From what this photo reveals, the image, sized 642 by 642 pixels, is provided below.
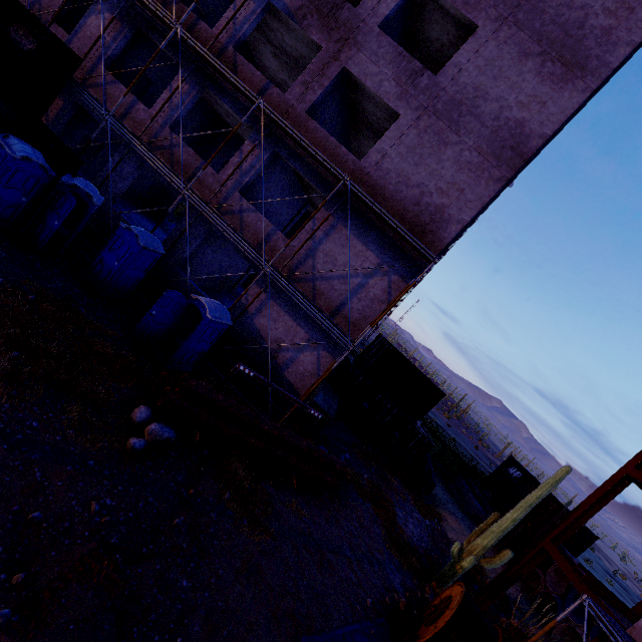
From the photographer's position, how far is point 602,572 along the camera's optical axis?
79812mm

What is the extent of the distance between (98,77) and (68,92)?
150cm

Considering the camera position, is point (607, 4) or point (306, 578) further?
point (607, 4)

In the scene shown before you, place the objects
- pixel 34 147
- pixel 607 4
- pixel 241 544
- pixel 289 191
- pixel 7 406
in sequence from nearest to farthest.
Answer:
pixel 7 406
pixel 241 544
pixel 34 147
pixel 607 4
pixel 289 191

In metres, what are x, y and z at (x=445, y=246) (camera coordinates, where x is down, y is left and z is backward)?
(-2.81, -4.70, -12.09)

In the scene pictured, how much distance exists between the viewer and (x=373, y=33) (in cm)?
1200

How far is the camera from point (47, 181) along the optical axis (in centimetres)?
946

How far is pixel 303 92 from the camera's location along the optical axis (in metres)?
12.4

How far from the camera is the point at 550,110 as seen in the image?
11.4 meters

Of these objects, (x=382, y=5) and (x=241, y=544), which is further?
(x=382, y=5)

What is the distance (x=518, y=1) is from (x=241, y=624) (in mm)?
19495

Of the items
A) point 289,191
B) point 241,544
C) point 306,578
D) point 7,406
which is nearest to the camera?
point 7,406

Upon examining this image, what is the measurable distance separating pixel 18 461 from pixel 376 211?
1100 cm

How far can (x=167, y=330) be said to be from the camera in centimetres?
1020

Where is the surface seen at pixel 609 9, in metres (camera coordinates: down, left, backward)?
(-10.70, -9.91, -11.03)

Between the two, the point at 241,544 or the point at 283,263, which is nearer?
the point at 241,544

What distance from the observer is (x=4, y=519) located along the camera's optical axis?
4.49 meters

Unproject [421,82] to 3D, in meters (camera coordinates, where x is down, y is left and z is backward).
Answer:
(-8.80, -3.72, -11.85)

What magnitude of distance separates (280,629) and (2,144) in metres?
13.8

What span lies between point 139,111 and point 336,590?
18.0 m

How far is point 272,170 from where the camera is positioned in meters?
14.4

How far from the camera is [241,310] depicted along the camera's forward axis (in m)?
13.0

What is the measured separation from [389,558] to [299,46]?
21.0 metres
